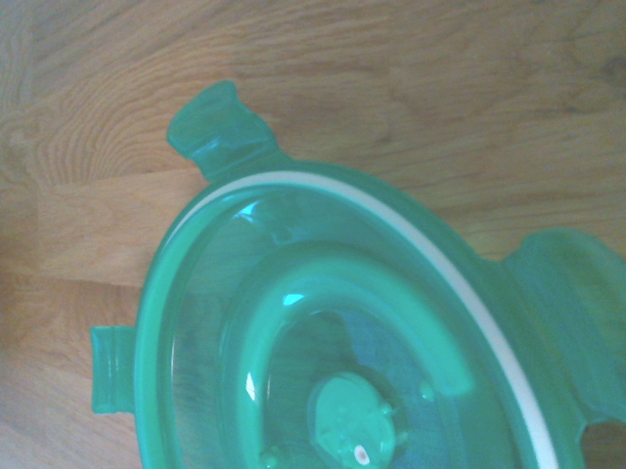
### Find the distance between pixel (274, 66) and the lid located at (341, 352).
9.4 cm

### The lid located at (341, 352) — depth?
17.8 cm

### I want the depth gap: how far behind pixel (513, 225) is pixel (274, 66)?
4.7 cm

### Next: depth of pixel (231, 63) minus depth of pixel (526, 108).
6.5 cm

